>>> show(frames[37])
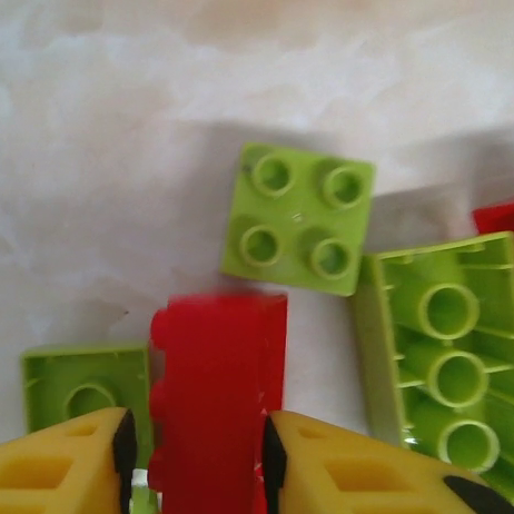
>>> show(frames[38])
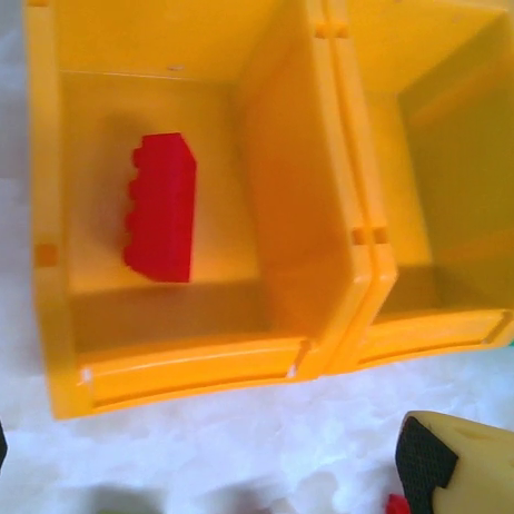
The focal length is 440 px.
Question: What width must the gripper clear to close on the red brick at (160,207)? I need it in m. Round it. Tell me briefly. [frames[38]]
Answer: Just about 0.03 m.

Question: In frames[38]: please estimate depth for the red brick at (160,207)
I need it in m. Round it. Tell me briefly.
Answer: About 0.19 m from the camera.

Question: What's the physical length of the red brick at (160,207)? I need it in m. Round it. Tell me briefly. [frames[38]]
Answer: Around 0.07 m, longest side.

